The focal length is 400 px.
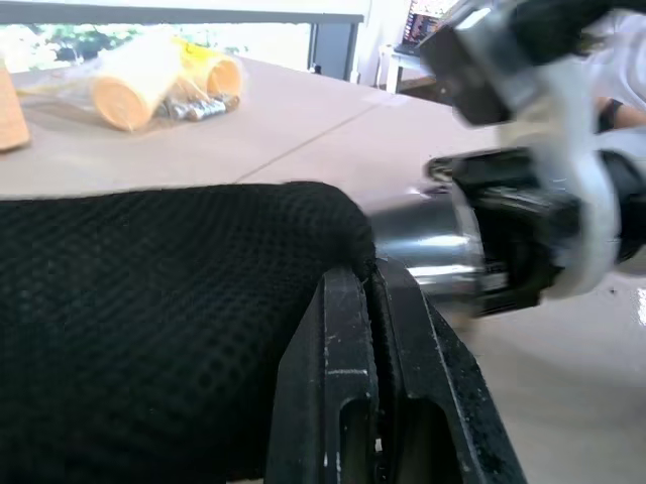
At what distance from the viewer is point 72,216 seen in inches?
3.75

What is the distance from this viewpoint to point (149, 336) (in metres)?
0.08

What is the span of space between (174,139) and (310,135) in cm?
14.6

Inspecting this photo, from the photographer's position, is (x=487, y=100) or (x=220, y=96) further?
(x=220, y=96)

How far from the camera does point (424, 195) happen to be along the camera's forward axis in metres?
0.14

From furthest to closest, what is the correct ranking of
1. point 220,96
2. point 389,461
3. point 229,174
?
point 220,96
point 229,174
point 389,461

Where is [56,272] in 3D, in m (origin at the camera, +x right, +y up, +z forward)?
(-0.059, -0.007, 0.087)

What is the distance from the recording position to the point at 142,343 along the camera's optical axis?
7.8cm

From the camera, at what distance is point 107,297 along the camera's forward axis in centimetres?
8.6

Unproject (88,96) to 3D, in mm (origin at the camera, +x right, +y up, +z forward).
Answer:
(-237, 149, 397)

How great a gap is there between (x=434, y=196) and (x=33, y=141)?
368 mm

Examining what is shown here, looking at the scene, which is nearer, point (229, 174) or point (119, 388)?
point (119, 388)

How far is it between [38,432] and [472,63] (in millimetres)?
145

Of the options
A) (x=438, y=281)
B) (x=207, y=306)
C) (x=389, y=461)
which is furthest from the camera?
(x=438, y=281)

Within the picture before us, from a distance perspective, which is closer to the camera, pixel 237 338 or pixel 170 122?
pixel 237 338

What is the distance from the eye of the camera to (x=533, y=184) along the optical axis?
13.6 centimetres

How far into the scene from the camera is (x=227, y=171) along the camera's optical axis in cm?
34.4

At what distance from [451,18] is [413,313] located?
10.1cm

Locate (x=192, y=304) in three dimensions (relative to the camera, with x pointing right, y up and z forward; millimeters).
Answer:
(-29, -13, 87)

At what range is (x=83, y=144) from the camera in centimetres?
35.5

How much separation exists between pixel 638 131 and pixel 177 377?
18.6cm

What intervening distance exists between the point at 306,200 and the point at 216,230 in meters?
0.03

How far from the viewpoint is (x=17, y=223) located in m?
0.09
